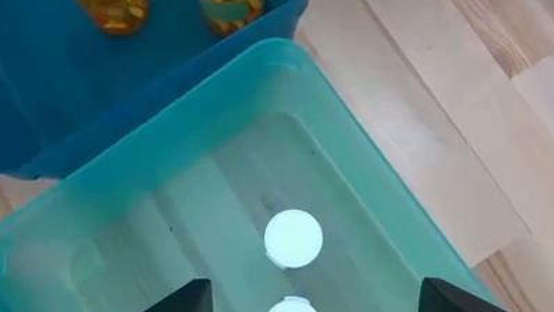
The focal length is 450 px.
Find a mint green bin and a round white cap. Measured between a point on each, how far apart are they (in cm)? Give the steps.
Mint green bin: pixel (256, 149), depth ≈ 27.2 cm
Round white cap: pixel (293, 234), depth ≈ 20.1 cm
Difference across the image ≈ 5.2 cm
Depth difference = 27.2 - 20.1 = 7.1 cm
Straight-line distance = √(difference across the image² + depth difference²) = √(5.2² + 7.1²) = 8.8 cm
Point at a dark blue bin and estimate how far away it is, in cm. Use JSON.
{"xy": [51, 87], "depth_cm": 28.5}
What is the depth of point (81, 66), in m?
0.286
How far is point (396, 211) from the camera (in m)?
0.263
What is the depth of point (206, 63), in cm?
20.9
